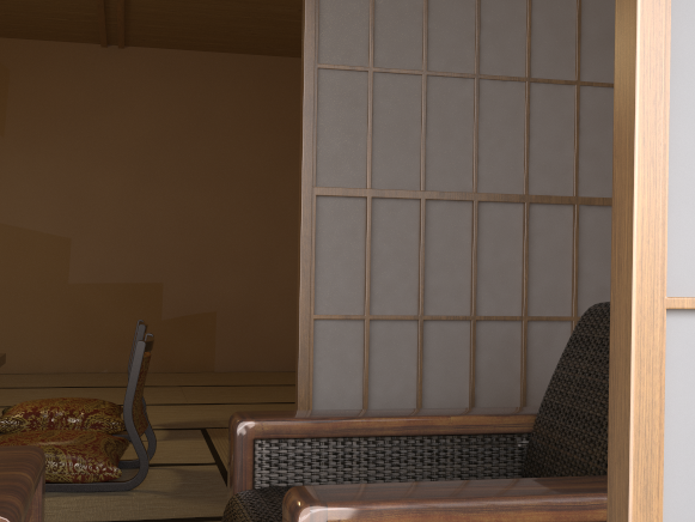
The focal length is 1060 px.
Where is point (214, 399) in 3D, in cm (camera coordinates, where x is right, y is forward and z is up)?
(-82, 661, -86)

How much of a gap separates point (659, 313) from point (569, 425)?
1.14 meters

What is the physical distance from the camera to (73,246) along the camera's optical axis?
8.13 meters

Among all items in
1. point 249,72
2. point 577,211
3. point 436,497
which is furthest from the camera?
point 249,72

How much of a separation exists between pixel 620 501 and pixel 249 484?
1.26 meters

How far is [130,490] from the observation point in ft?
12.8

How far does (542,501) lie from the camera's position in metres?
1.36

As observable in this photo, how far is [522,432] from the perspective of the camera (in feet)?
7.06

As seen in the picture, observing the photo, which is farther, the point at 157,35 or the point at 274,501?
the point at 157,35

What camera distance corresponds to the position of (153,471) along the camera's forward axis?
14.0 ft

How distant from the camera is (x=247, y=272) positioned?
8.40 m

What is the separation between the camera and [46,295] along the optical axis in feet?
26.5

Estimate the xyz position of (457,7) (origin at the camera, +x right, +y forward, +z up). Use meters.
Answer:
(0.36, 3.47, 0.83)

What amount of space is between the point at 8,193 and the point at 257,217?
186cm

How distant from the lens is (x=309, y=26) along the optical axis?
248 centimetres

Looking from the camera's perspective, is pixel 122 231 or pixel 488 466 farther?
pixel 122 231

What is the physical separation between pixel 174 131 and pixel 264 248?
1.15 metres

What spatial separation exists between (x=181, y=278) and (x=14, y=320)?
4.12ft

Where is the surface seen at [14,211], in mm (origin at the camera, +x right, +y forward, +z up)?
(-2479, 8049, 370)

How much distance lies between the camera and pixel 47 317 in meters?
8.09

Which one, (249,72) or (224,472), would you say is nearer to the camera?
(224,472)

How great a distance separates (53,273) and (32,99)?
51.5 inches

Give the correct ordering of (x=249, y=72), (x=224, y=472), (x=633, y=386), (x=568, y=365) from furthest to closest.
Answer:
(x=249, y=72) → (x=224, y=472) → (x=568, y=365) → (x=633, y=386)
